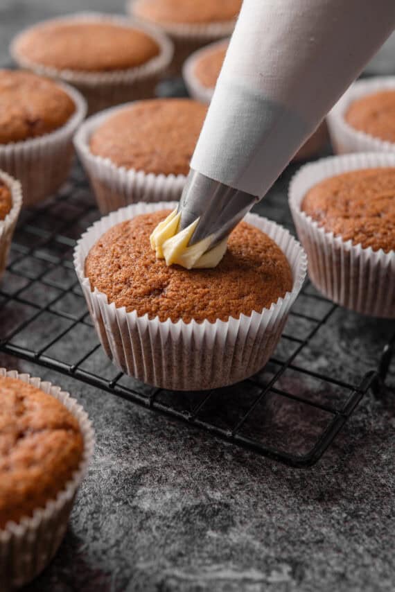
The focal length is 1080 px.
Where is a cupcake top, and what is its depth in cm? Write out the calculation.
Pixel: (180, 285)
Edges: (84, 268), (290, 283)
Size in the image = sqrt((290 - 84)**2 + (283 - 268)**2) = 207 px
Actual size ~ 6.3 cm
Depth = focal length * actual size / size in the image = 1080 * 6.3 / 207 = 32.9 cm
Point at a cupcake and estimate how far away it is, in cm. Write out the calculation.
Pixel: (186, 301)
Edges: (82, 289), (288, 310)
Size in the image = sqrt((288 - 82)**2 + (310 - 289)**2) = 207 px
Actual size ~ 6.4 cm
Depth = focal length * actual size / size in the image = 1080 * 6.4 / 207 = 33.4 cm
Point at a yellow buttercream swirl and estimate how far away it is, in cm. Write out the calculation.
Pixel: (179, 245)
Edges: (152, 232), (220, 259)
Size in the image = sqrt((220 - 152)**2 + (259 - 232)**2) = 73 px
Actual size ~ 2.2 cm
Depth = focal length * actual size / size in the image = 1080 * 2.2 / 73 = 32.5 cm
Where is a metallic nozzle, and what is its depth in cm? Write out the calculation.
Pixel: (212, 207)
Edges: (179, 202), (249, 209)
Size in the image = sqrt((249 - 179)**2 + (209 - 202)**2) = 70 px
Actual size ~ 2.0 cm
Depth = focal length * actual size / size in the image = 1080 * 2.0 / 70 = 30.9 cm
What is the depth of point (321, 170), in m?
0.412
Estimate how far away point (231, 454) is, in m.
0.329
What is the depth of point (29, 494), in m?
0.269
